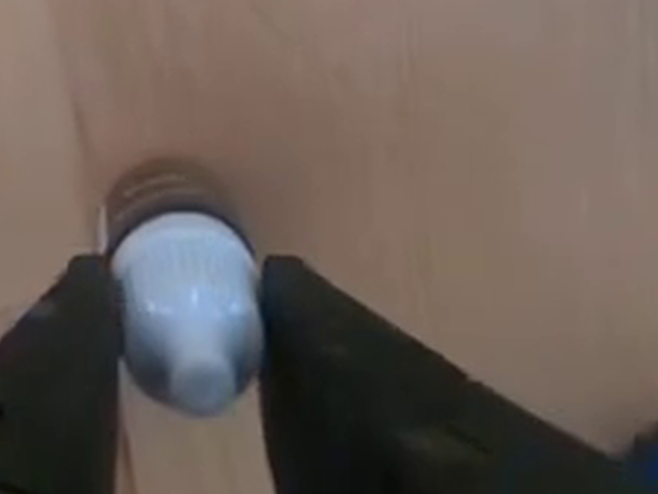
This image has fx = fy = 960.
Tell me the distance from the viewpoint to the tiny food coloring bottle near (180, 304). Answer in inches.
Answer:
Roughly 3.8 inches from the viewpoint.
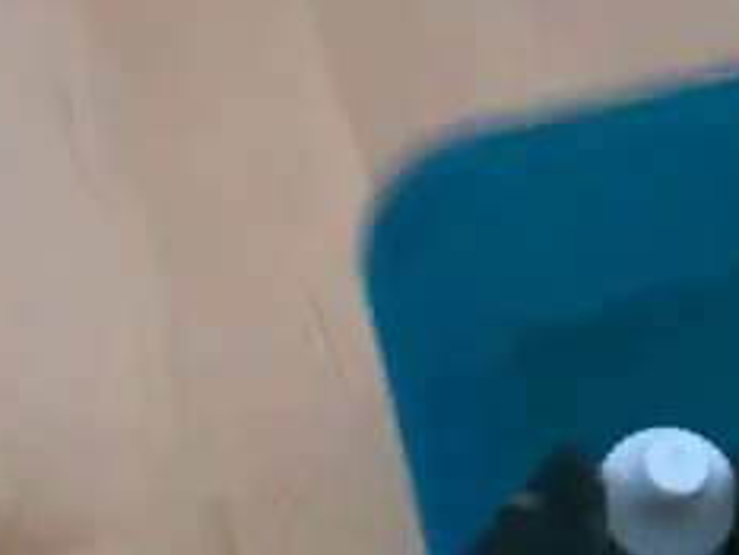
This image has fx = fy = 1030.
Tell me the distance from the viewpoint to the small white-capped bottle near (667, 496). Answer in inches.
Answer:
Roughly 3.6 inches from the viewpoint.
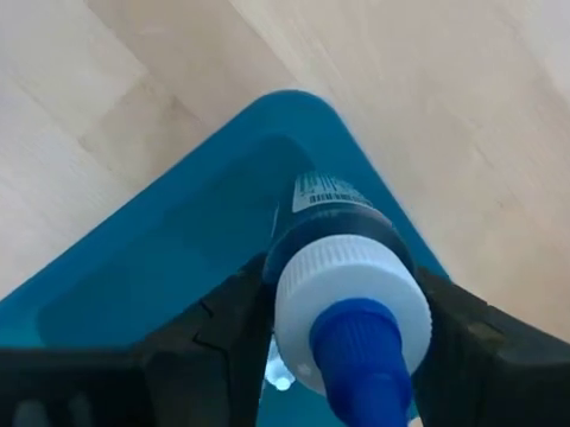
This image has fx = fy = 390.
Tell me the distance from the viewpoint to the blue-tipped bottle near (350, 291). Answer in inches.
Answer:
Roughly 2.7 inches from the viewpoint.
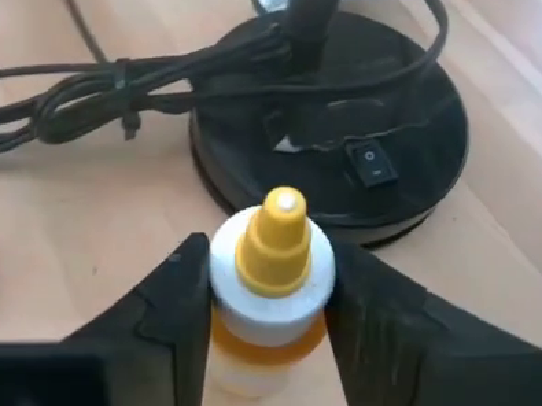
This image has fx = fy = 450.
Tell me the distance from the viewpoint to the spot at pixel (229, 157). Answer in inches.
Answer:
Roughly 7.3 inches from the viewpoint.
